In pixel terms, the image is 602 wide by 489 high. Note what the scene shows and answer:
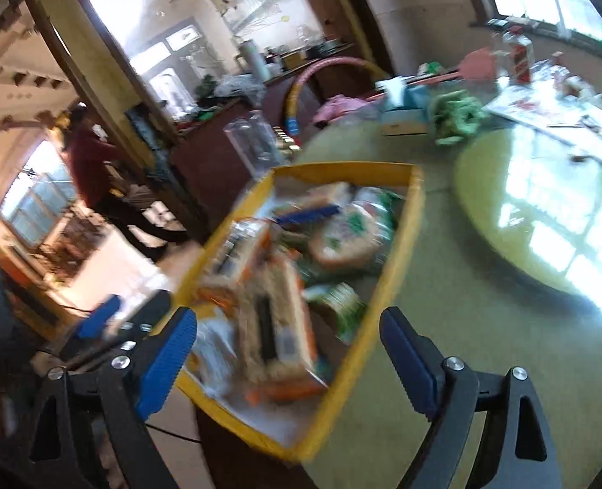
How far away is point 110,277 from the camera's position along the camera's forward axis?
234.6 centimetres

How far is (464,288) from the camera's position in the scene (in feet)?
0.73

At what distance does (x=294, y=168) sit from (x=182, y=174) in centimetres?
97.8

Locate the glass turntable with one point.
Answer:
(541, 217)

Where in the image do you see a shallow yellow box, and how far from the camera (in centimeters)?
[411, 217], 22.3 centimeters

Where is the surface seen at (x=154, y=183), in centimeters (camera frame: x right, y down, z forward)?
(-72.3, -30.5, 110.0)

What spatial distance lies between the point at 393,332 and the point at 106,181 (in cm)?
205.1

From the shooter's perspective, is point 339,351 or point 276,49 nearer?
point 339,351

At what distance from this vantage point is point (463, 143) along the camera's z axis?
0.33m

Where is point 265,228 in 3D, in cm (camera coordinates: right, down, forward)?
(-4.2, -1.9, 30.1)

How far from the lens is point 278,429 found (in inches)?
6.70

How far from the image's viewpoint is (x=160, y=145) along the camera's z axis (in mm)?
1073

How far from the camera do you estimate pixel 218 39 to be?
1024 mm

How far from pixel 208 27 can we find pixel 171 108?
20.80 inches

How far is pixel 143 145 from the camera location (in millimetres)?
1032

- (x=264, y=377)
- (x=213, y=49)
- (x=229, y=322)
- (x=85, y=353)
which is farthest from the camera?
(x=213, y=49)

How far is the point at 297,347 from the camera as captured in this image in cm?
17.4

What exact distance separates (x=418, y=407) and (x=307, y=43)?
5.216ft

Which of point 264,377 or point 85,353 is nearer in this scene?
point 85,353
